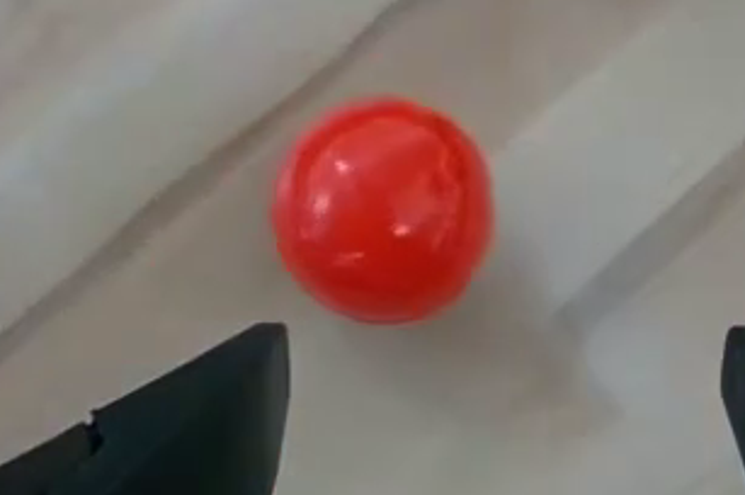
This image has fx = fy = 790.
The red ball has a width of five centimetres.
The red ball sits seventeen centimetres from the camera.
